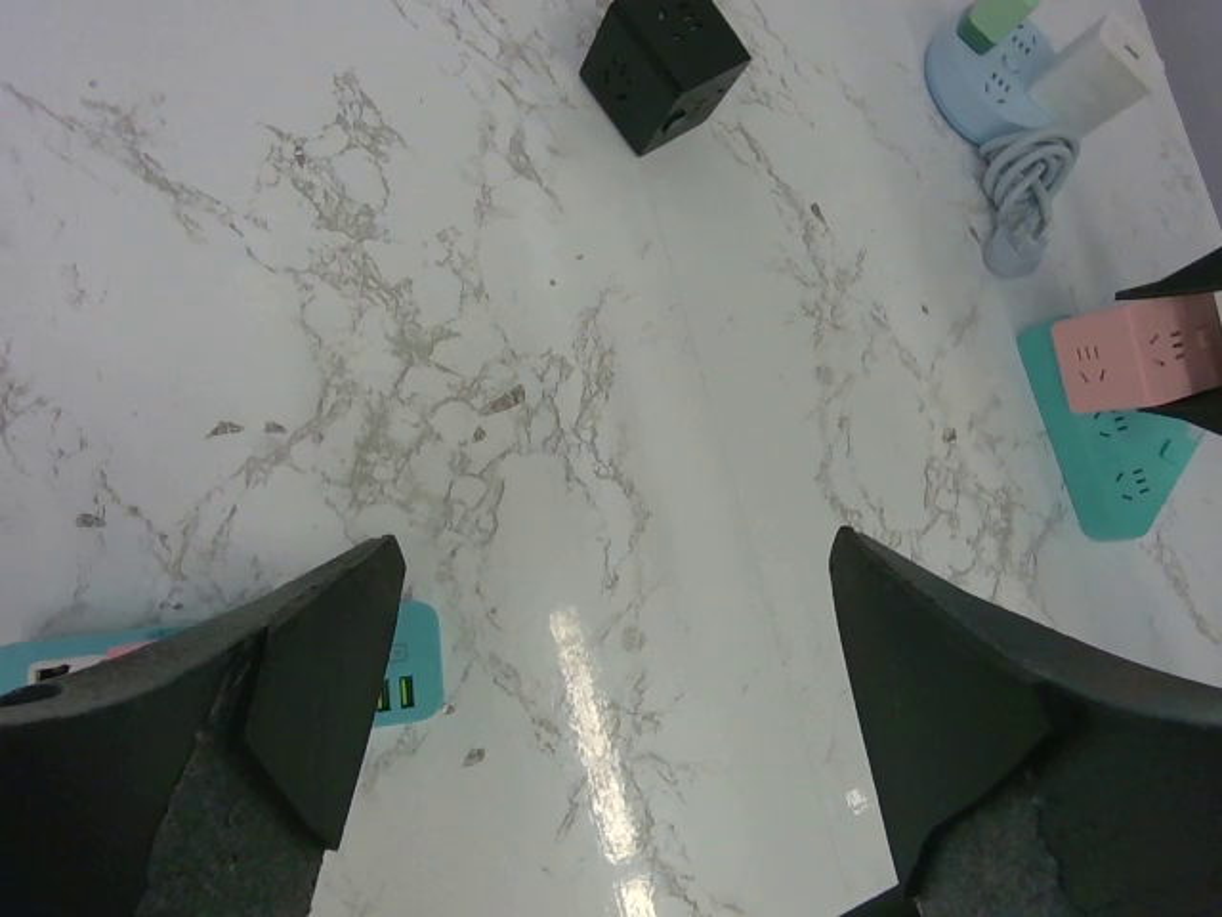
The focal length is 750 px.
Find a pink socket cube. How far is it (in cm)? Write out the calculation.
Pixel: (1142, 352)
Edge pixels: (1131, 303), (1152, 406)
Size in pixels = √((1152 − 1131)² + (406 − 303)²) = 105 px
Actual size ≈ 5.8 cm
Depth = focal length × actual size ÷ size in pixels = 750 × 5.8 ÷ 105 = 41.4 cm
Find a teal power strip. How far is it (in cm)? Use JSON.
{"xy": [413, 692], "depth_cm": 30.6}
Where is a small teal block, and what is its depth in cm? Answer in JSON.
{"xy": [1121, 459], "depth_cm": 47.3}
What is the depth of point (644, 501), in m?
0.39
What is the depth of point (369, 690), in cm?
13.2
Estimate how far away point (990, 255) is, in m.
0.50
